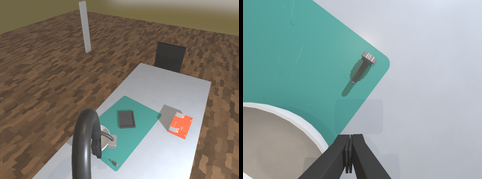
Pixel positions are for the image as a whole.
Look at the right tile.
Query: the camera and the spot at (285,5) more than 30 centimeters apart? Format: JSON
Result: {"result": false}
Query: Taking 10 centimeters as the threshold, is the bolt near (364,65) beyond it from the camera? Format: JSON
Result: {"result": true}
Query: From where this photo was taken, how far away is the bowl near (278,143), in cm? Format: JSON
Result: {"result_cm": 18.1}
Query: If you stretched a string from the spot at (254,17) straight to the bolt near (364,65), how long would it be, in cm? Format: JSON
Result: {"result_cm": 14.9}
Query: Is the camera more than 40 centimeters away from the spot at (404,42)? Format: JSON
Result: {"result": false}
